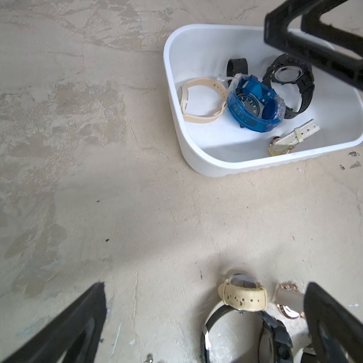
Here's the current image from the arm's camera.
Query: Is my end effector aligned on the cream-strapped watch at (244, 296) inside 4 centimeters?
Result: no
Query: What's the camera depth reading for the cream-strapped watch at (244, 296)? Give it in centimetres. Leave out the unit.
Result: 17
